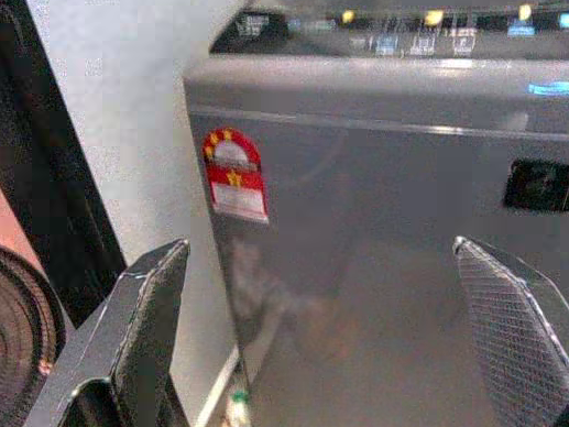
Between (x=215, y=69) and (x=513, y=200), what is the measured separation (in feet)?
0.978

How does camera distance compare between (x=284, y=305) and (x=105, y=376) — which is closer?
(x=105, y=376)

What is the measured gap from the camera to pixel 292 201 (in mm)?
466

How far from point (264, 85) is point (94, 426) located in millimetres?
373

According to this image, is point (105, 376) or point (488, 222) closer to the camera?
point (105, 376)

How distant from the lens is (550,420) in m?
0.074

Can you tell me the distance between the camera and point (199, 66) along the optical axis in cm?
44.5

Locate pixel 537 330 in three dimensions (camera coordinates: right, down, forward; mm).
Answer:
(44, 20, 79)

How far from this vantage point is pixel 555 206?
14.76 inches

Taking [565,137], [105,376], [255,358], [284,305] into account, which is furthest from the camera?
[255,358]

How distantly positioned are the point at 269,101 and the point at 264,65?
0.034 metres

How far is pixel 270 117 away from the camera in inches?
16.68

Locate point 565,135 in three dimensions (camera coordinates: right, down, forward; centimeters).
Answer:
(21.4, -5.9, 34.5)

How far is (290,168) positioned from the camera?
0.445 metres

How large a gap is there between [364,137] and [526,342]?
0.331 meters

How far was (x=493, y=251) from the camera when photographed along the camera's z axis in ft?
0.340

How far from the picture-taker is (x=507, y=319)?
89 millimetres

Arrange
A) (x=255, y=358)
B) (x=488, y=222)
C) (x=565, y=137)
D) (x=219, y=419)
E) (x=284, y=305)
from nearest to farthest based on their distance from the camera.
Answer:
(x=565, y=137), (x=488, y=222), (x=284, y=305), (x=255, y=358), (x=219, y=419)

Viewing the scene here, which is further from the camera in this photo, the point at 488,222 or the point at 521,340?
the point at 488,222

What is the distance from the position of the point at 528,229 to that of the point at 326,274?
0.208 meters

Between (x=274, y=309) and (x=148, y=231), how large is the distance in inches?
7.68

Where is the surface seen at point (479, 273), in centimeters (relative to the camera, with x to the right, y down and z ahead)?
(4.4, 1.4, 10.3)

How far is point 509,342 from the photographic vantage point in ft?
0.291
